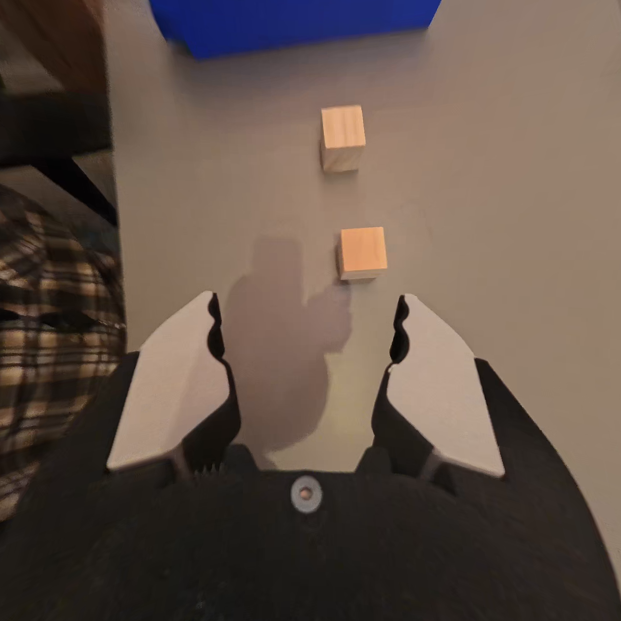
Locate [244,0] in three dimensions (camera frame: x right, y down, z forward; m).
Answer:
(-0.060, -0.285, 0.245)

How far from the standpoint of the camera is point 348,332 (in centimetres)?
27.0

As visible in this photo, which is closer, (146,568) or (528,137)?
(146,568)

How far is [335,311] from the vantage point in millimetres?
272

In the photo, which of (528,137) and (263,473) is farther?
(528,137)

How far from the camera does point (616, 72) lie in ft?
0.957

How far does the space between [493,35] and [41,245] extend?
0.583 m

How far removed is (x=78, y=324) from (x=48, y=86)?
142.2cm

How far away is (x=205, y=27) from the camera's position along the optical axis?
0.263m

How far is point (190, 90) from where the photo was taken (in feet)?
0.966

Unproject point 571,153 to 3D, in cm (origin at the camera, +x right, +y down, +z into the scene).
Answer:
(27.9, -16.7, 28.5)

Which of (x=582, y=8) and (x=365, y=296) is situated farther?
(x=582, y=8)

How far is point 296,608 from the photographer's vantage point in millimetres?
37

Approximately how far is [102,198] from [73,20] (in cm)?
29.5

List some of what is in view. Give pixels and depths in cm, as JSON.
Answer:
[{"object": "table", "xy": [505, 200], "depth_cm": 28.1}]

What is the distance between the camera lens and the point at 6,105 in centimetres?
34.7

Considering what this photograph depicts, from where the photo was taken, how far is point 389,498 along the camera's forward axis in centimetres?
4.9

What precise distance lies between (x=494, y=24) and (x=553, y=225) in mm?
236
